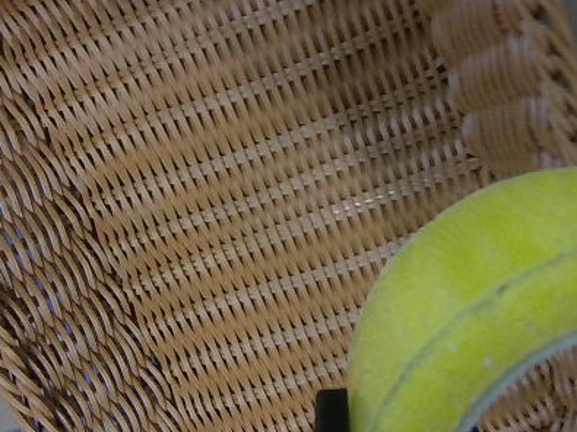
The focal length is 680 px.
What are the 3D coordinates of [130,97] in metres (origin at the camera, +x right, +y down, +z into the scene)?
(-0.069, -0.052, 0.301)

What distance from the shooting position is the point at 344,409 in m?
0.150

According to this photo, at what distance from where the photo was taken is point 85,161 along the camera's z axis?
31.0 cm

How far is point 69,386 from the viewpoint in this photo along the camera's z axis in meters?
0.295

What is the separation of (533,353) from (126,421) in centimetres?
24.3

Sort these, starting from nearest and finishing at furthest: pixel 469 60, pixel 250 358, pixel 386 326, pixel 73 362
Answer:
1. pixel 386 326
2. pixel 469 60
3. pixel 73 362
4. pixel 250 358

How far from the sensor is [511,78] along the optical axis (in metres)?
0.235

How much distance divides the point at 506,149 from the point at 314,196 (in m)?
0.087

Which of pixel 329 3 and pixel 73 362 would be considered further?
pixel 73 362

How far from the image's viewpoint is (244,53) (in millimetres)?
288

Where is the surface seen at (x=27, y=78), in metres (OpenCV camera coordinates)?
(-0.114, -0.061, 0.304)

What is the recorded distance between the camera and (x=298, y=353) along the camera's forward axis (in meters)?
0.322

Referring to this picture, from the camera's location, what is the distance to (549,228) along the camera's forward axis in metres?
0.115

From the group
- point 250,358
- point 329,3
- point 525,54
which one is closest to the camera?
point 525,54

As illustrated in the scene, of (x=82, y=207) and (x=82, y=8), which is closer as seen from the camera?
(x=82, y=8)

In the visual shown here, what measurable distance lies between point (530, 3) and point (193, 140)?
0.154 meters

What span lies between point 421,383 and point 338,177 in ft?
0.617

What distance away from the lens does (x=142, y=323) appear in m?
0.327

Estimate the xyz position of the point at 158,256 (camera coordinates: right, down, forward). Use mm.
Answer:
(-60, 18, 319)

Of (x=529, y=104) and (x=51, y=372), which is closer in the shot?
(x=529, y=104)

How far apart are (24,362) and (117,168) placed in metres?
0.090

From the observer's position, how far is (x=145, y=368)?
0.327m

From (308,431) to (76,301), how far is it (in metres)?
0.125
